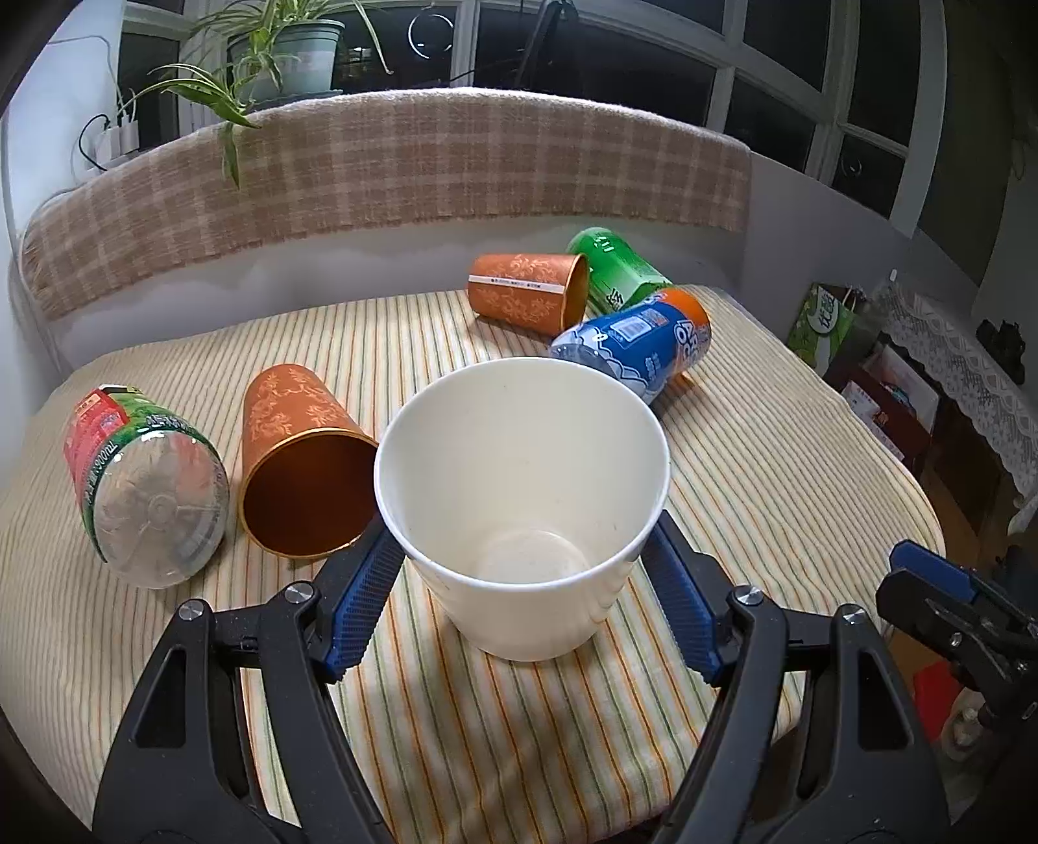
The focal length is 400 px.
Question: Does moving the white cup at (524, 476) to where the green bottle at (621, 276) is mean moving it farther from the camera or closer to the camera?
Answer: Farther

Question: is the white cup at (524, 476) farther from the camera than the orange patterned cup at (531, 291) or closer? one word please
Answer: Closer

Question: Quick one: the orange patterned cup at (531, 291) wider than 4 cm? Reply YES or NO.
Answer: YES

Question: If the robot picked up the white cup at (524, 476) and carried it over to the green bottle at (621, 276), would it move up or down in the image?
Answer: Up

Question: If the orange patterned cup at (531, 291) is your reference, is the white cup at (524, 476) up or down in this image?
Answer: Down

